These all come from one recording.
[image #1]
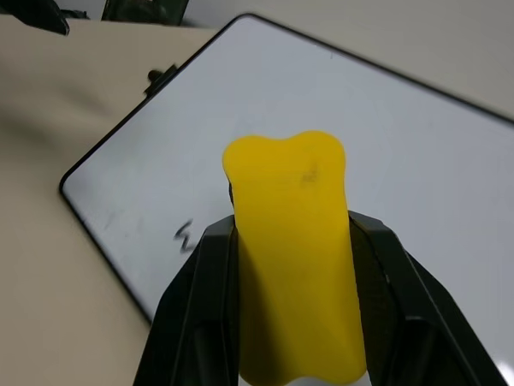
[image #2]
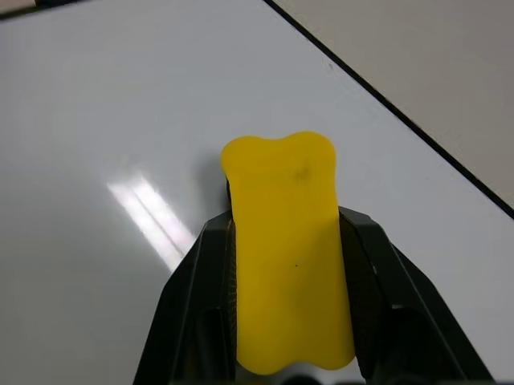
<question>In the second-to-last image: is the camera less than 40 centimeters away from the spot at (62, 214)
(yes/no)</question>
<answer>Yes.</answer>
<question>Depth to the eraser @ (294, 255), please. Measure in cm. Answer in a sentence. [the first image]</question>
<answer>It's roughly 8.8 centimeters from the lens.</answer>
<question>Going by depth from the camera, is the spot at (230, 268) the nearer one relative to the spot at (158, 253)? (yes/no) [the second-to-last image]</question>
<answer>Yes.</answer>
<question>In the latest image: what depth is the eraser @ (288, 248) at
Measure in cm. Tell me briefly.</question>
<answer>About 8.6 centimeters.</answer>
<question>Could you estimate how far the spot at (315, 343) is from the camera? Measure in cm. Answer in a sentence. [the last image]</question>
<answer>It's roughly 7.8 centimeters from the lens.</answer>
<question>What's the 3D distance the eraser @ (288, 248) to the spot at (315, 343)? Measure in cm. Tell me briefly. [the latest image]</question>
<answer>Straight line: 2.4 centimeters.</answer>
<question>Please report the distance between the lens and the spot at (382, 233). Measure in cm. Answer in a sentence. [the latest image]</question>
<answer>It's about 7.6 centimeters away.</answer>
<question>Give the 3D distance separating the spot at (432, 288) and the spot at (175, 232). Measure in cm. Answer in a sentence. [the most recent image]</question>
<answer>I'd say 7.6 centimeters.</answer>
